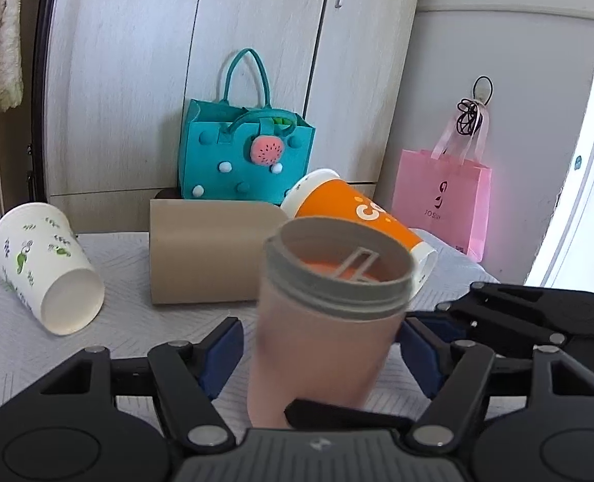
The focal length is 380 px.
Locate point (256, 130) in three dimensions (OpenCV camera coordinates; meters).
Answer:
(-0.088, -0.235, 0.793)

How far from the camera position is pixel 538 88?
740 mm

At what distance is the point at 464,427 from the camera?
0.196 feet

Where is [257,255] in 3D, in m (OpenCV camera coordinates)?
(-0.028, 0.010, 0.268)

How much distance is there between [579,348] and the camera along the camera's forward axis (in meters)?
0.127

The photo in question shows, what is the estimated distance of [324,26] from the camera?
95.1cm

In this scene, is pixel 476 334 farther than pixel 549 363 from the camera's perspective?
Yes

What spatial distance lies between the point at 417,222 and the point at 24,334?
1009mm

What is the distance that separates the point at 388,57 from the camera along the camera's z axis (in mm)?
1098

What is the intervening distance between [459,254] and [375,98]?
2.763 feet

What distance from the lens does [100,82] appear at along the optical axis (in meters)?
0.753

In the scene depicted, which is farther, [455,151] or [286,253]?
[455,151]

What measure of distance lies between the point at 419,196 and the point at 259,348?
3.182 feet

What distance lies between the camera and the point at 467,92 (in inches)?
37.47

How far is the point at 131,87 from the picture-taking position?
0.795 m

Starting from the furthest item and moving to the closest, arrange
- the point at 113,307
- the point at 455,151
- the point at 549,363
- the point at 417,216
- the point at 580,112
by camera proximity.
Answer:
the point at 417,216 > the point at 455,151 > the point at 580,112 > the point at 113,307 > the point at 549,363

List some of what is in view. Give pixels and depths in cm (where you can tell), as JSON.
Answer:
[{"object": "orange paper cup", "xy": [355, 216]}, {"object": "pink gift bag", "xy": [442, 201], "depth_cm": 97.1}, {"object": "teal felt bag", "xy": [243, 159], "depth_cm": 81.5}, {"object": "beige box", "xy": [206, 253], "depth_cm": 25.0}]

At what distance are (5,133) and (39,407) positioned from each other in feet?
3.606
